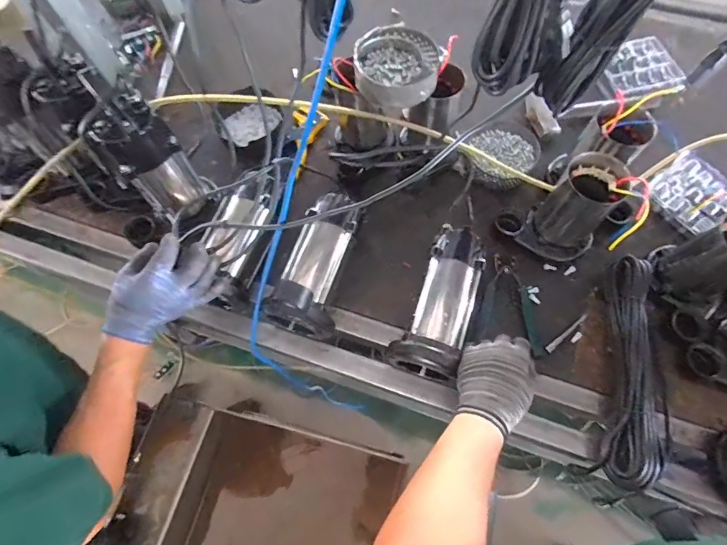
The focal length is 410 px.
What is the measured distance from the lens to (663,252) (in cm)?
69.8

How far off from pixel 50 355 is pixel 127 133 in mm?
331

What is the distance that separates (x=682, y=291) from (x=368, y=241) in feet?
1.763

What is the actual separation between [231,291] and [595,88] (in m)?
0.877

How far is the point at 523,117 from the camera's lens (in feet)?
2.808

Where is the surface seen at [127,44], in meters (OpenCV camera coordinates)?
(-0.561, -0.543, 0.965)

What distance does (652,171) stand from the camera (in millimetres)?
736

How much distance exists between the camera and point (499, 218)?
0.733 meters

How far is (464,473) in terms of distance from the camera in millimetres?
441

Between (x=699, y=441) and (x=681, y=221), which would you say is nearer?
(x=699, y=441)

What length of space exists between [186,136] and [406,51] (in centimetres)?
51.6

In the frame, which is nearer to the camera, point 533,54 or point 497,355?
point 533,54

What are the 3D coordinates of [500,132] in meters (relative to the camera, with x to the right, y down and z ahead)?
(0.280, -0.286, 0.826)

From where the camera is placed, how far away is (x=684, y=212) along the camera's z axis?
742 millimetres

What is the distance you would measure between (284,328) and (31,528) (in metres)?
0.381

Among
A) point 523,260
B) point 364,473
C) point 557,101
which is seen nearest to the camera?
point 557,101

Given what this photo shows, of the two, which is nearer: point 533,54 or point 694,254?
point 533,54

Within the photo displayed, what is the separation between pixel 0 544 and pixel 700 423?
2.838 feet

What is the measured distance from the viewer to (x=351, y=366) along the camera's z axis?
663mm

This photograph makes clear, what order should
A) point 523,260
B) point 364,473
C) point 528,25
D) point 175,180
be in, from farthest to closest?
point 364,473
point 523,260
point 175,180
point 528,25

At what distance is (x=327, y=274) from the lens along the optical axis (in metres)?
0.671

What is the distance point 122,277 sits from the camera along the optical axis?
0.560 m

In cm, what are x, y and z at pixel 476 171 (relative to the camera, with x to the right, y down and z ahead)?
(21.6, -19.3, 77.4)
